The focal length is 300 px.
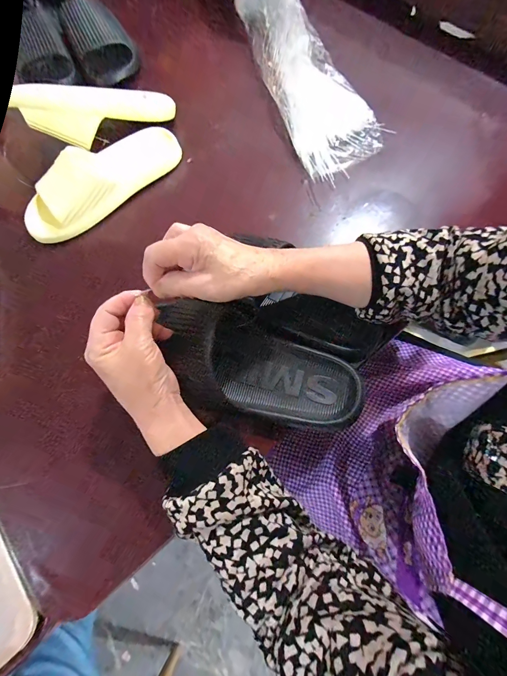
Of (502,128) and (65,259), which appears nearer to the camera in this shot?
(65,259)

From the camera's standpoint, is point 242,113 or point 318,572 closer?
point 318,572

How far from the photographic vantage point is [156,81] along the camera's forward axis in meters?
0.581

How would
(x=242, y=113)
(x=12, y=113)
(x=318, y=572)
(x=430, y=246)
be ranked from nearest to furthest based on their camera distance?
(x=318, y=572) < (x=430, y=246) < (x=12, y=113) < (x=242, y=113)

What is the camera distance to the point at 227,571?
24.5 centimetres

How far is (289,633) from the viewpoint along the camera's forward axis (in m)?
0.218

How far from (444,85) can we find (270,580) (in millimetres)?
794

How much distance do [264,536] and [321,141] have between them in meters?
0.516

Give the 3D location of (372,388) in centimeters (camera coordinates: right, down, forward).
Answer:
(21.4, 9.1, 53.6)

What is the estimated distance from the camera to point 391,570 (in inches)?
14.97

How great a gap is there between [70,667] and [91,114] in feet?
3.141

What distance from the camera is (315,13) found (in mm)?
598

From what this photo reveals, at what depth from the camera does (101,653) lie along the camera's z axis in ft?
2.904

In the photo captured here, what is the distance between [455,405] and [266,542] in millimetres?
214

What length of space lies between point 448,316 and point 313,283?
14.7 centimetres

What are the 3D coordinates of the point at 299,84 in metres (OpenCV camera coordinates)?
(0.075, -0.413, 0.484)

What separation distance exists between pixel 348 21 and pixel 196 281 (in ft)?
2.273

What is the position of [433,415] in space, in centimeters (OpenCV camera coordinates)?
(18.4, 7.9, 30.3)

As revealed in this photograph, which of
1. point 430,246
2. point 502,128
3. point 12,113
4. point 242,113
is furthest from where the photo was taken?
point 502,128

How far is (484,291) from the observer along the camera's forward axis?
0.262 m

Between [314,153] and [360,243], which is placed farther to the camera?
[314,153]

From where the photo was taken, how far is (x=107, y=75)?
21.57 inches

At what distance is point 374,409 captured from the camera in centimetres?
52.2
